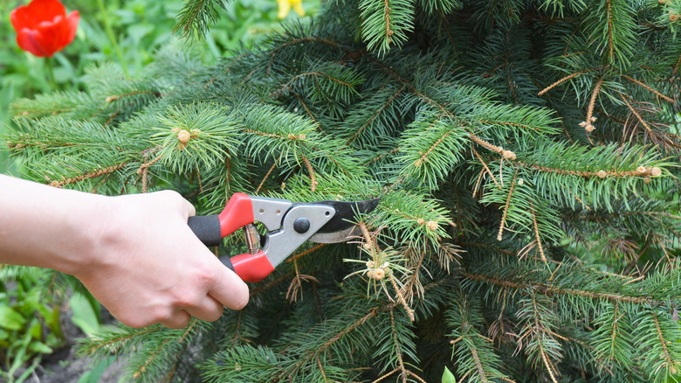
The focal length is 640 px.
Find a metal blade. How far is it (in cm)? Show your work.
Position in the image: (346, 214)
Edges: (314, 234), (380, 198)
Span in the image = √((380 − 314)² + (234 − 198)²) = 75 px
Actual span ≈ 5.1 cm
Distance = focal length × actual span ÷ span in the image = 640 × 5.1 ÷ 75 = 43.5 cm
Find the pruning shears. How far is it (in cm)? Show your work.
Position in the image: (278, 228)
Edges: (200, 239), (376, 205)
Span in the image = √((376 − 200)² + (239 − 205)²) = 179 px
Actual span ≈ 12.3 cm
Distance = focal length × actual span ÷ span in the image = 640 × 12.3 ÷ 179 = 44.0 cm
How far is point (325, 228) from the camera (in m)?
0.45
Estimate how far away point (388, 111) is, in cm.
50.8
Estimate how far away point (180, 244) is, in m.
0.40
